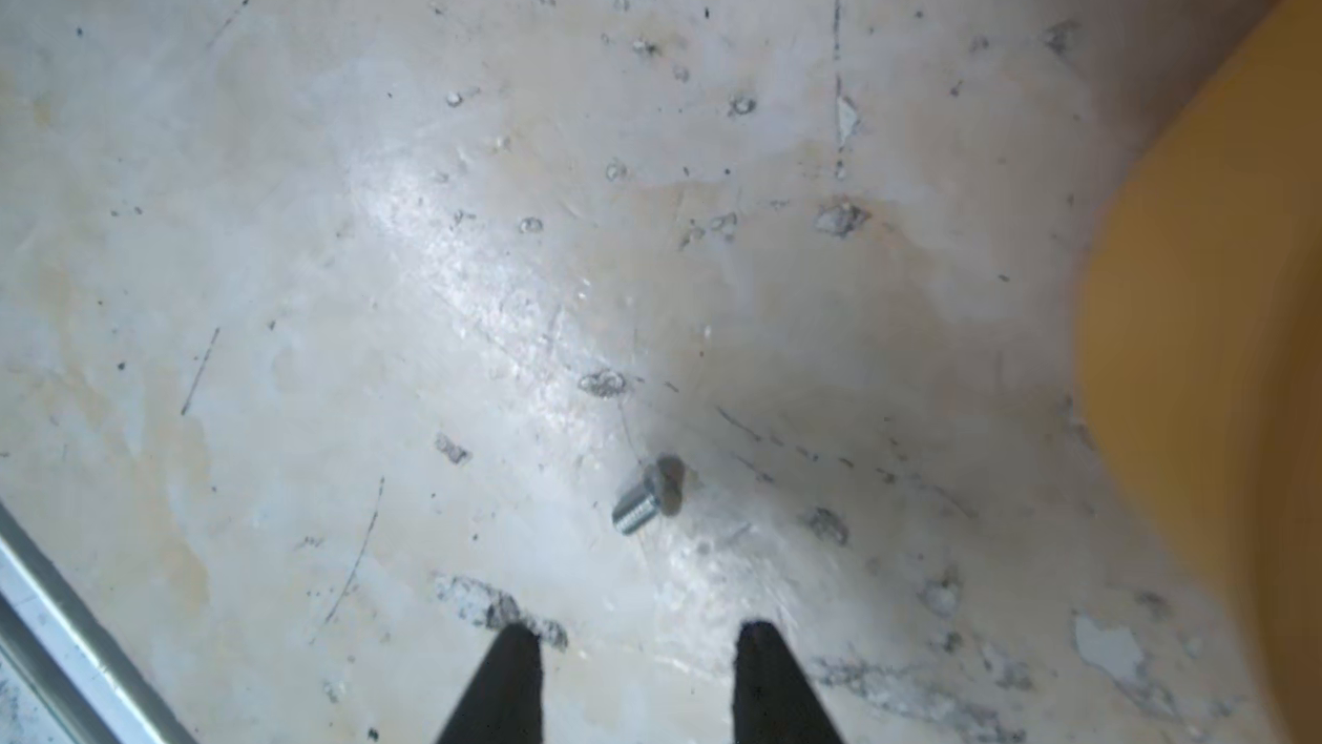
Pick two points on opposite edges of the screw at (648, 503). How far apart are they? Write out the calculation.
Real size: about 1.6 cm
Opposite edges: (622, 533), (683, 465)
Size in the image = sqrt((683 - 622)^2 + (533 - 465)^2) = 91 px
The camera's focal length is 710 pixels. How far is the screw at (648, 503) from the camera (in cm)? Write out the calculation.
Depth = focal length * real size / size in the image = 710 * 1.6 / 91 = 12.5 cm
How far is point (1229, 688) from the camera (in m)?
0.122
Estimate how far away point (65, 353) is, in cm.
14.9
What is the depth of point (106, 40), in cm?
13.8
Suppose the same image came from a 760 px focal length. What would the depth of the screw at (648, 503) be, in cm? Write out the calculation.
Depth = focal length * real size / size in the image = 760 * 1.6 / 91 = 13.4 cm
